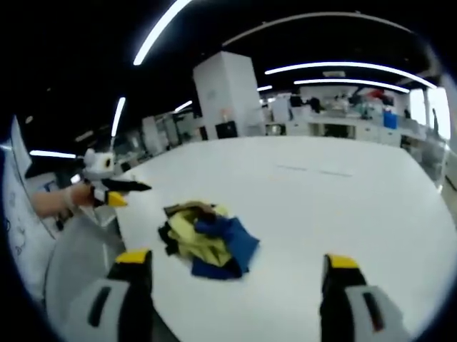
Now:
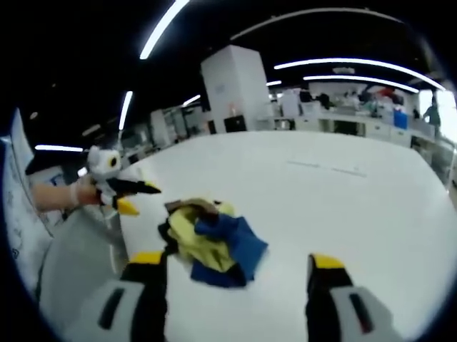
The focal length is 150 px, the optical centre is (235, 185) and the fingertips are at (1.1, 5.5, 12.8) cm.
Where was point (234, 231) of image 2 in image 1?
[229, 229]
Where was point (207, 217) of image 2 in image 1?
[205, 217]
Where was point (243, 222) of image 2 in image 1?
[236, 222]
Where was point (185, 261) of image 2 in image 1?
[185, 258]
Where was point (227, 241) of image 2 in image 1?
[224, 238]
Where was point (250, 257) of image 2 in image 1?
[245, 252]
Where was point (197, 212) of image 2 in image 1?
[196, 213]
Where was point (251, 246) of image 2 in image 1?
[245, 242]
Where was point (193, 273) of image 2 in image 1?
[194, 269]
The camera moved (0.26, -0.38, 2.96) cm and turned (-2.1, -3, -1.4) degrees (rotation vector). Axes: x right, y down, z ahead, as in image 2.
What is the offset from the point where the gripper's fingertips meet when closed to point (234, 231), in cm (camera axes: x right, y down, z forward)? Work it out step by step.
In image 1: (229, 229)
Lens distortion: small
Corrected for the turn = (229, 229) rotated by (2.1, 3, 1.4) degrees = (236, 223)
Disparity in y = 223 - 231 = -8 px, too small to triangulate
Depth by eye ≈ 20.4 cm
Right of the camera ≈ -0.1 cm
Down from the camera ≈ 6.5 cm
From the fingertips = (right, down, depth) - fingertips = (-0.1, 6.5, 20.4) - (1.1, 5.5, 12.8) = (-1.2, 1.0, 7.6) cm
Between the fingers? no
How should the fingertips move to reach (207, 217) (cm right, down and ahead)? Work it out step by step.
In image 1: (205, 217)
Lens distortion: small
Corrected for the turn = (205, 217) rotated by (2.1, 3, 1.4) degrees = (213, 210)
Disparity in y = 210 - 217 = -7 px, too small to triangulate
Depth by eye ≈ 20.4 cm
Right of the camera ≈ -3.9 cm
Down from the camera ≈ 4.6 cm
From the fingertips = (right, down, depth) - fingertips = (-3.9, 4.6, 20.4) - (1.1, 5.5, 12.8) = (-5.0, -0.9, 7.6) cm
Between the fingers? no
